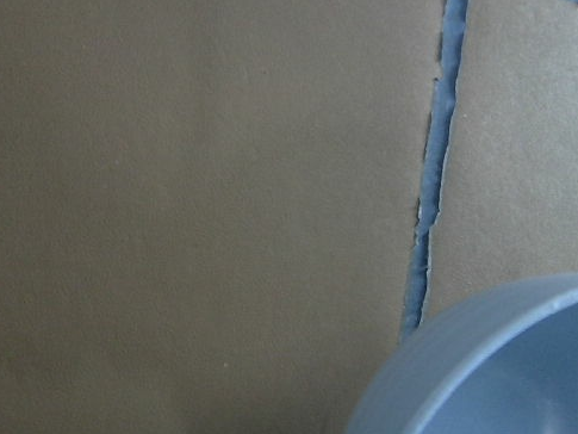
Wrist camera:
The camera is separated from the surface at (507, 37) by 21.3cm.
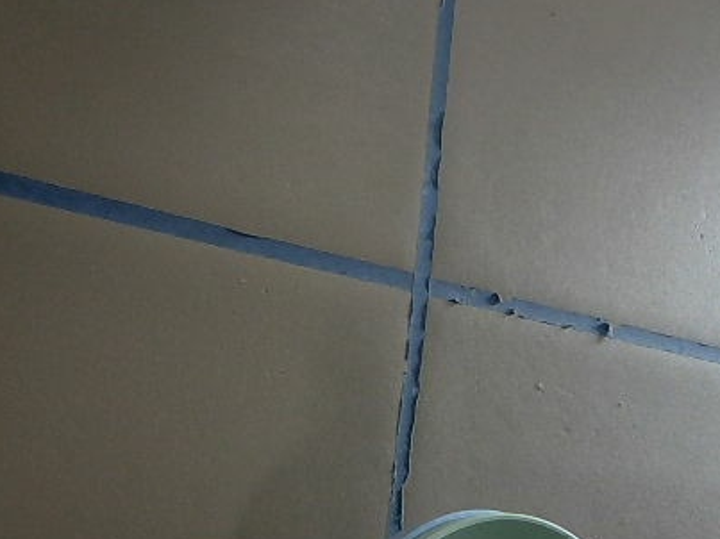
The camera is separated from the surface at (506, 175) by 47.1cm.
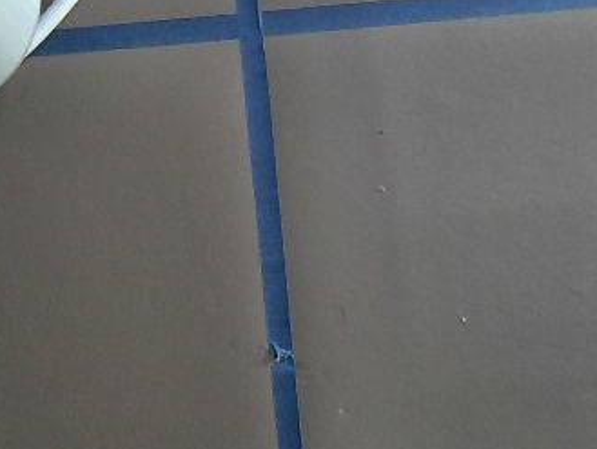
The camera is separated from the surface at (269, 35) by 34.6cm.
